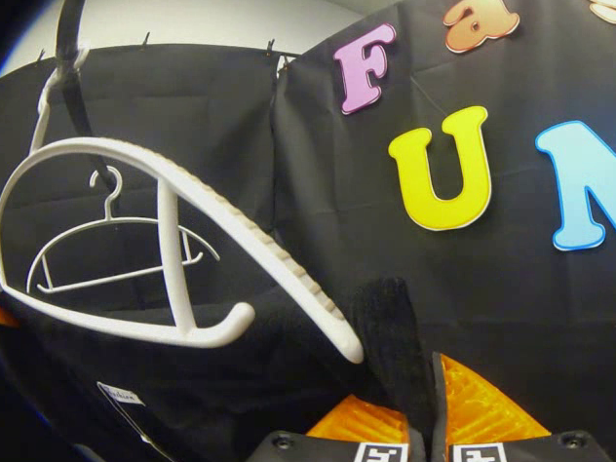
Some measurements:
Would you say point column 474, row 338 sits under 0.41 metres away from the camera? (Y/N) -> N.
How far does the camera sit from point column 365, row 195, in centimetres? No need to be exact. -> 85
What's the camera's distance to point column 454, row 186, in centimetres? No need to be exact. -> 62
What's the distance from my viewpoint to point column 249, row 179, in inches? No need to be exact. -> 47
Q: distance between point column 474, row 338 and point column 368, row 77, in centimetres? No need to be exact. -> 89
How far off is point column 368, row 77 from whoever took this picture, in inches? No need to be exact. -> 34
